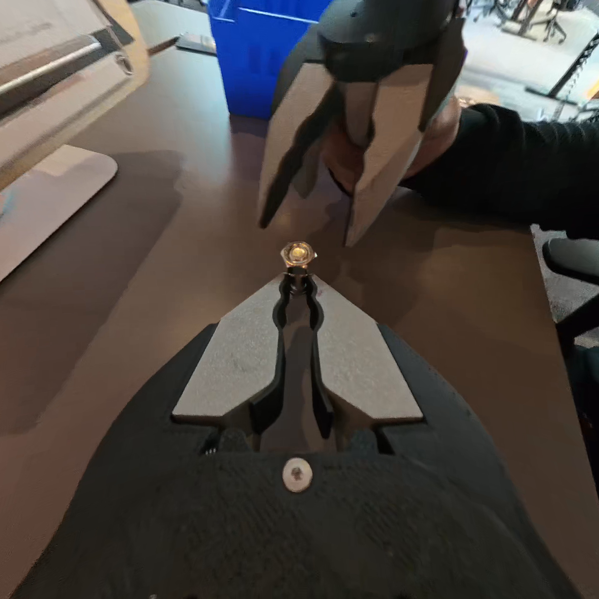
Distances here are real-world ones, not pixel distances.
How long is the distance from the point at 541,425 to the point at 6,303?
0.383 m

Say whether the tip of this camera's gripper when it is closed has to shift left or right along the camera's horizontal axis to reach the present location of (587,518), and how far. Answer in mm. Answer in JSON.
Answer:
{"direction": "right", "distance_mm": 173}

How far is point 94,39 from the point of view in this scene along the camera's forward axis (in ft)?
0.583

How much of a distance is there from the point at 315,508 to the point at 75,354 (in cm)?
19.0

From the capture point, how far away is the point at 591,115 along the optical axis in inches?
98.62

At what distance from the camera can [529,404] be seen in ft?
0.599

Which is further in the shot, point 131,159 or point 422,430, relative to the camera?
point 131,159

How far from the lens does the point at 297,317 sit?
197mm

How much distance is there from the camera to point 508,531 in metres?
0.046

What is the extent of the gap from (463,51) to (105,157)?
312 mm

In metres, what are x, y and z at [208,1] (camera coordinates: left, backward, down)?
(0.089, -0.246, -0.292)

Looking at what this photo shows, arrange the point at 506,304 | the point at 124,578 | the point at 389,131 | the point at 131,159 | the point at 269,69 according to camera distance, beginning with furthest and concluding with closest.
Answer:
the point at 269,69 > the point at 131,159 > the point at 506,304 > the point at 389,131 > the point at 124,578

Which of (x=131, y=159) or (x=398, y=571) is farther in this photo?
(x=131, y=159)

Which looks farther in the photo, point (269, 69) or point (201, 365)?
point (269, 69)

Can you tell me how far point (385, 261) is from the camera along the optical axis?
0.238 metres

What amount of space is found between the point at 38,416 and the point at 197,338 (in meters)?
0.138

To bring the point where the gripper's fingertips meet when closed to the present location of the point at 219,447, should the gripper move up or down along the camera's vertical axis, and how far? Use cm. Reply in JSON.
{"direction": "down", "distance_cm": 4.9}

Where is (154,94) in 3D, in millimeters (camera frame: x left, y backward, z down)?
(196, -342, -278)

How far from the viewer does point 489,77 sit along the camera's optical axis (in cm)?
286.8

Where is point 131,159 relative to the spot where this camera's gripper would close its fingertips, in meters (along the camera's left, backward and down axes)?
(0.178, -0.115, -0.134)

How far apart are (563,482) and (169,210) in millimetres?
361

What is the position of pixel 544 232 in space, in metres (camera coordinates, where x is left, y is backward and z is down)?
(-1.112, -1.140, -0.304)

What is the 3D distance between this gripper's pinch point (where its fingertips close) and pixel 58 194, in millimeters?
242

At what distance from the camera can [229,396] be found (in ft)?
0.227

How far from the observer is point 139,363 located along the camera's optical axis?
0.543 feet

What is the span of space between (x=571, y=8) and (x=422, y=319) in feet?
23.337

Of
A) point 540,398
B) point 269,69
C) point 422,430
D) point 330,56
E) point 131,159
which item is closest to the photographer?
point 422,430
